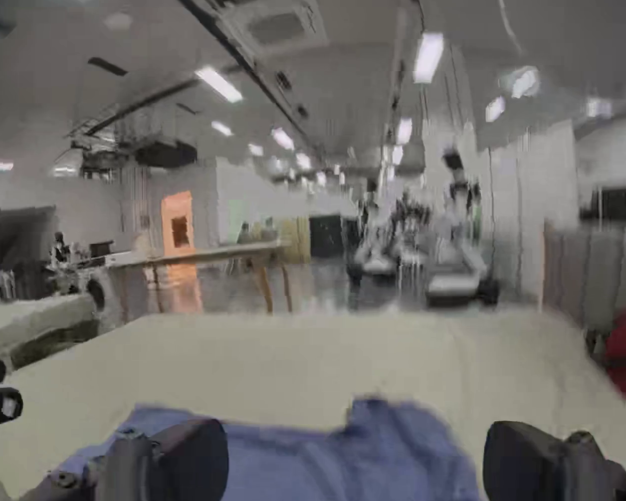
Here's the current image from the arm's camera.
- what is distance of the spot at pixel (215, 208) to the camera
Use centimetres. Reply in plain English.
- Measured from the camera, the spot at pixel (215, 208) is 725 cm away.
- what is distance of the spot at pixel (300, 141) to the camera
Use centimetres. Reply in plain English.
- Measured from the camera, the spot at pixel (300, 141) is 835 cm away.
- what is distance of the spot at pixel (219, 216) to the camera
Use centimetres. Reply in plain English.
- Measured from the camera, the spot at pixel (219, 216) is 730 cm away.
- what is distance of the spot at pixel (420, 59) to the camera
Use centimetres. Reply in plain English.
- Measured from the camera, the spot at pixel (420, 59) is 356 cm away.
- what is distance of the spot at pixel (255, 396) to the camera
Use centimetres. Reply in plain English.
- Measured from the camera, the spot at pixel (255, 396) is 56 cm away.
